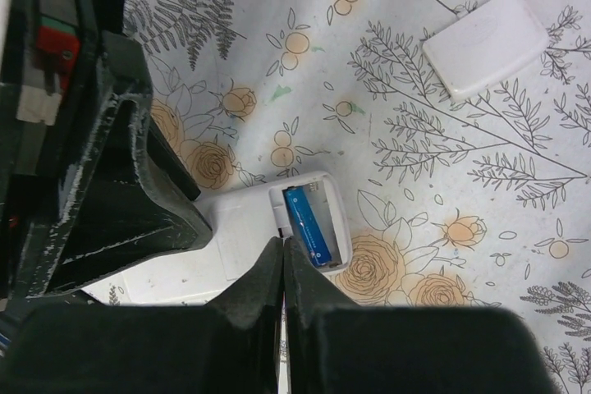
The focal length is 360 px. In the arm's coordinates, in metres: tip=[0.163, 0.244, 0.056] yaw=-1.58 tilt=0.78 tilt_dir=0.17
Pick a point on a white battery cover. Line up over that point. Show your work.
White battery cover: at (485, 46)
Going straight down, the gripper lands at: (296, 228)
Error right in the image ≈ 0.090 m
Error up in the image ≈ 0.090 m
Image right, in the arm's axes = (cos(yaw), sin(yaw)) = (cos(-1.58), sin(-1.58)) = (-0.009, -1.000)
Image up, in the arm's axes = (-sin(yaw), cos(yaw)) = (1.000, -0.009)
Move = error right · image right + error up · image up = 0.090 · (-0.009, -1.000) + 0.090 · (1.000, -0.009) = (0.089, -0.091) m
New position = tip + move = (0.163, 0.244) + (0.089, -0.091) = (0.252, 0.153) m
Distance to move = √(0.089² + (-0.091)²) = 0.127 m
Lined up already (within 0.02 m)? 0.127 ≥ 0.02, so no
